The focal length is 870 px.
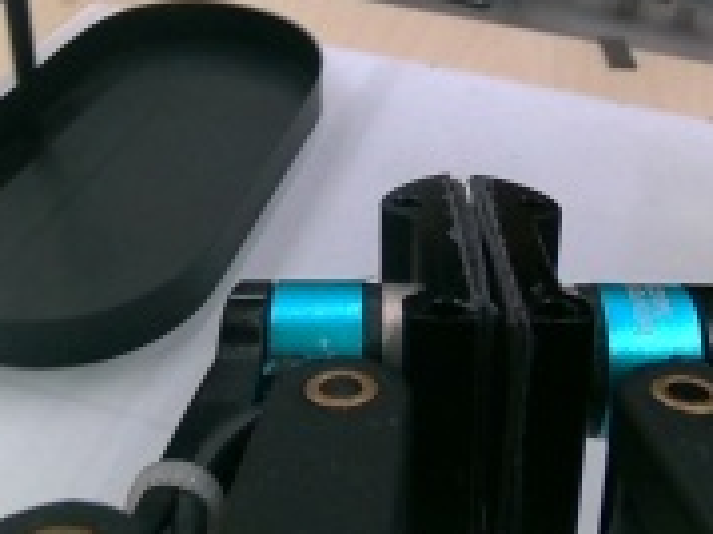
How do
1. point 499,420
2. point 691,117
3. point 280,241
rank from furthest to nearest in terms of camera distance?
point 691,117 → point 280,241 → point 499,420

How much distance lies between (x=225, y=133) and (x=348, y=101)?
83mm

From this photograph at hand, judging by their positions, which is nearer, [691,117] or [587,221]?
[587,221]

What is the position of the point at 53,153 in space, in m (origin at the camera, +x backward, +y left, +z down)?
(-0.479, 0.167, -0.063)

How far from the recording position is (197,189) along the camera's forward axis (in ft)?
1.53

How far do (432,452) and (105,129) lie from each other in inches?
17.84

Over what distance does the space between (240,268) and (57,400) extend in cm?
10.5

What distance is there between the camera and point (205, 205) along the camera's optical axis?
1.491 feet

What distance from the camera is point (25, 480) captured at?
33.1 centimetres

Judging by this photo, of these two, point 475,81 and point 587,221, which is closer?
point 587,221

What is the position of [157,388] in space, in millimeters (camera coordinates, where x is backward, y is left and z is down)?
(-366, 83, 50)

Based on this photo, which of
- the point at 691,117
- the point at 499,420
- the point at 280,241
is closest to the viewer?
the point at 499,420

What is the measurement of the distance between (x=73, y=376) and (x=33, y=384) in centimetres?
1.6

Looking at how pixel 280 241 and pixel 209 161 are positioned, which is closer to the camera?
pixel 280 241

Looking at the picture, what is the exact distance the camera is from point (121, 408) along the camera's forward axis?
357mm

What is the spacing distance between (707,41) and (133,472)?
6.601ft

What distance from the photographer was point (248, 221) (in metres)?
0.43

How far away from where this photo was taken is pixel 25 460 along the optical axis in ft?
1.11

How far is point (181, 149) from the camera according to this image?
0.49 meters

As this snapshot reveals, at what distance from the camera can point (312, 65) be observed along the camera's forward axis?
526 millimetres

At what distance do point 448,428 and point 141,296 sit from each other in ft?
0.98

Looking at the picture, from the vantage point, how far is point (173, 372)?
372 mm

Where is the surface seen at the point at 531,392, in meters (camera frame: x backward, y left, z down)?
(-0.079, -0.016, 0.011)
